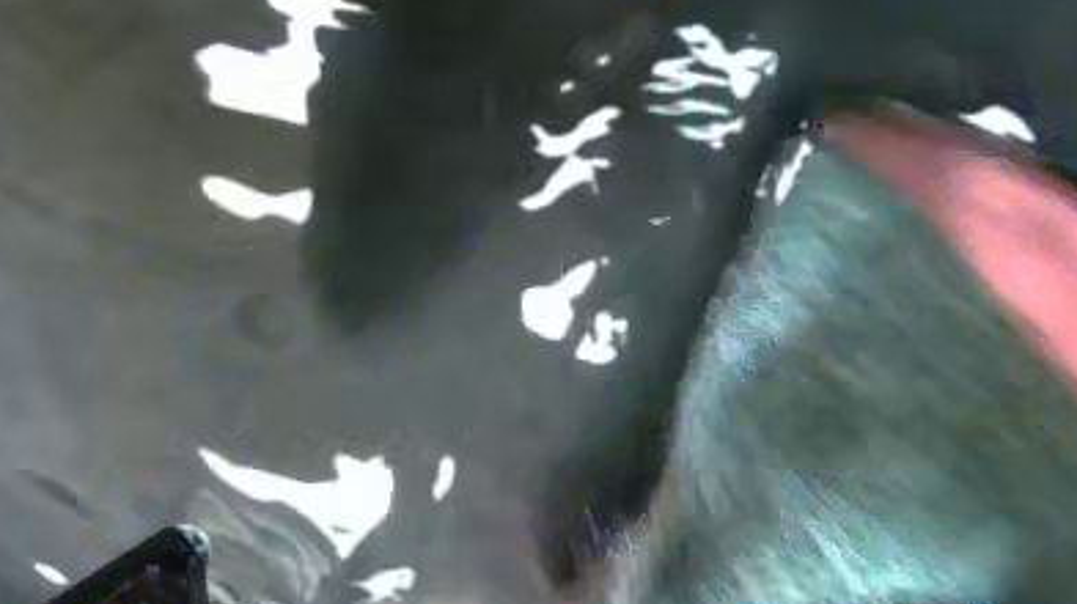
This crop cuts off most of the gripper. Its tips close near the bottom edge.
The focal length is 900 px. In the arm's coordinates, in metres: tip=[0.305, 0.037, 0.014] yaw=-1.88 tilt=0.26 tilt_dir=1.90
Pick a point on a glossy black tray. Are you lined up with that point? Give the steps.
Glossy black tray: at (50, 179)
Where the gripper would land: (546, 446)
Offset right in the image ≈ -0.061 m
Offset up in the image ≈ 0.030 m
Image right, in the arm's axes = (cos(yaw), sin(yaw)) = (cos(-1.88), sin(-1.88)) = (-0.304, -0.953)
Image up, in the arm's axes = (-sin(yaw), cos(yaw)) = (0.953, -0.304)
Move = offset right × image right + offset up × image up = -0.061 × (-0.304, -0.953) + 0.030 × (0.953, -0.304) = (0.047, 0.049) m
New position = tip + move = (0.305, 0.037) + (0.047, 0.049) = (0.352, 0.086) m
Distance to move = √(0.047² + 0.049²) = 0.068 m
Lined up (within 0.02 m)? 0.068 ≥ 0.02, so no
